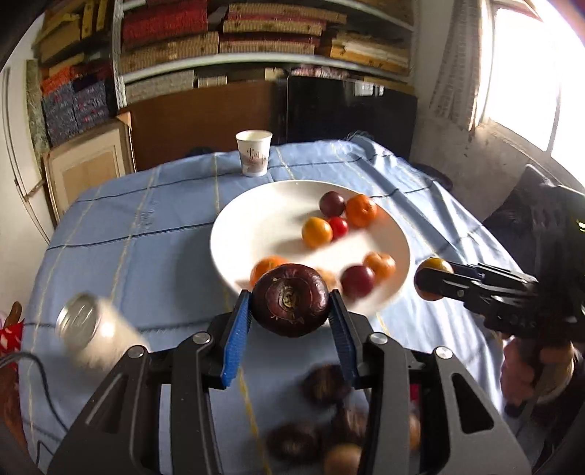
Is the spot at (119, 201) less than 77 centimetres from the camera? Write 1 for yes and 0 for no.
1
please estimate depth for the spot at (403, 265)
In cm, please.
25.0 centimetres
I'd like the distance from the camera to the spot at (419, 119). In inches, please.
51.0 inches
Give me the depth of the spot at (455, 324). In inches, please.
8.5 inches
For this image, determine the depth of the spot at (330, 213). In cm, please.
32.9 centimetres
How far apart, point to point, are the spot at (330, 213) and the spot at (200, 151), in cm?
105.6 centimetres
